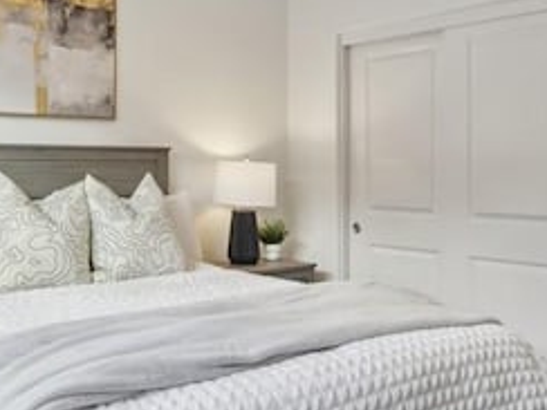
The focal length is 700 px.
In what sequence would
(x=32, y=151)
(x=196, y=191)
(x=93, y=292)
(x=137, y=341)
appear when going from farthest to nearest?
1. (x=196, y=191)
2. (x=32, y=151)
3. (x=93, y=292)
4. (x=137, y=341)

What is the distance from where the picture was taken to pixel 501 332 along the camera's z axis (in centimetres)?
216

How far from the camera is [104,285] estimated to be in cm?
270

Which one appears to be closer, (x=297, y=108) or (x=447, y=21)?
(x=447, y=21)

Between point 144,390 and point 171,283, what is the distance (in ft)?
4.20

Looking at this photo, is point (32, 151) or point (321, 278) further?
point (321, 278)

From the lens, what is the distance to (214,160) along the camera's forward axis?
407 cm

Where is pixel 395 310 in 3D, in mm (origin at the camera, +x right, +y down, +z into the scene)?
(363, 311, 2151)

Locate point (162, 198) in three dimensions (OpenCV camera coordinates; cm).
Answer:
(-54, -4, 336)

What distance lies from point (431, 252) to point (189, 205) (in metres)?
1.32

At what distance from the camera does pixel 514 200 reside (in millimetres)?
3380

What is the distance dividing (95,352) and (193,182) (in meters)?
2.42

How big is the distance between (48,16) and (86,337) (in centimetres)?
210

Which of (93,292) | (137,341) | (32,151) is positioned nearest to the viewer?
(137,341)

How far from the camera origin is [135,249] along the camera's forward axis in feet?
9.57

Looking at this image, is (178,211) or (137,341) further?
(178,211)

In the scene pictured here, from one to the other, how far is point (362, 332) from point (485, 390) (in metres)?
0.38

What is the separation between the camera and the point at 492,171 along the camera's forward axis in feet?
11.4

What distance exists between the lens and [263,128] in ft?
14.1

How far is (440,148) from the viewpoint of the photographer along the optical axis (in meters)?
3.69

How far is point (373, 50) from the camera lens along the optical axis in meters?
4.02

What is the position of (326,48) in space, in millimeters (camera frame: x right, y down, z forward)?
(312, -952, 4176)

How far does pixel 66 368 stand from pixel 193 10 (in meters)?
2.83
